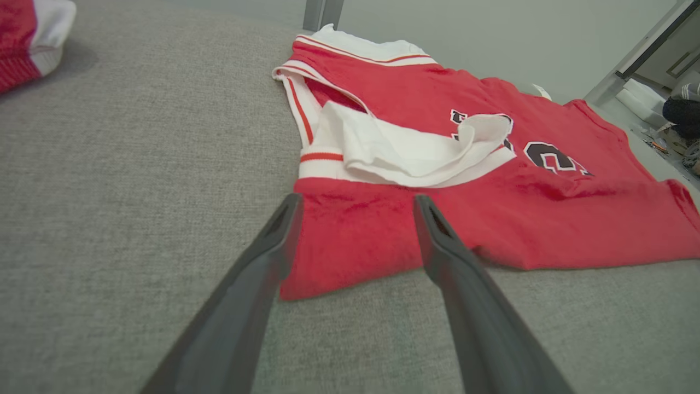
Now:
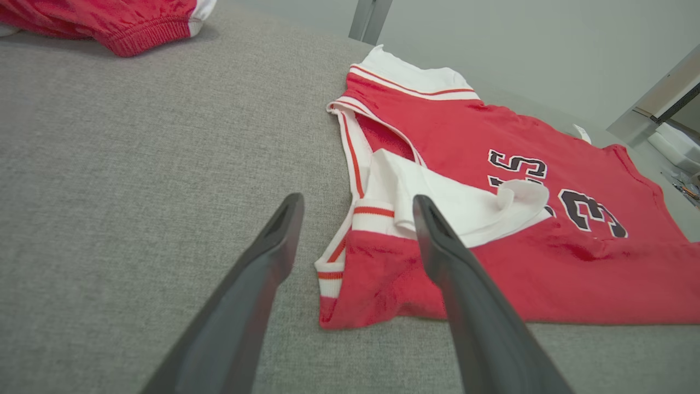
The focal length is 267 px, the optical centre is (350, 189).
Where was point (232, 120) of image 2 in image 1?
[99, 234]
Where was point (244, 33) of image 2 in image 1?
[139, 50]
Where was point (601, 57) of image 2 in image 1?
[581, 22]
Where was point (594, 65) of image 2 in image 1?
[574, 31]
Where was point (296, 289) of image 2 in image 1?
out of view
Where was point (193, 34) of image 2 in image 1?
[48, 70]
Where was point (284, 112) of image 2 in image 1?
[196, 192]
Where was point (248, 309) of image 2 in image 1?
on the gripper
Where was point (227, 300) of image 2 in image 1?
on the gripper
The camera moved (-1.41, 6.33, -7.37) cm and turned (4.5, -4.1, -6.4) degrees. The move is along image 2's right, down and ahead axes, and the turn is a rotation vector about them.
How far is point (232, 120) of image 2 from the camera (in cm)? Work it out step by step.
In image 1: (99, 234)
Lens distortion: too large to triangulate
Depth by eye ~ 18.4 cm
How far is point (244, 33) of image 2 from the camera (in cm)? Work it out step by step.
In image 1: (139, 50)
Lens distortion: too large to triangulate
Depth by eye ~ 27.3 cm
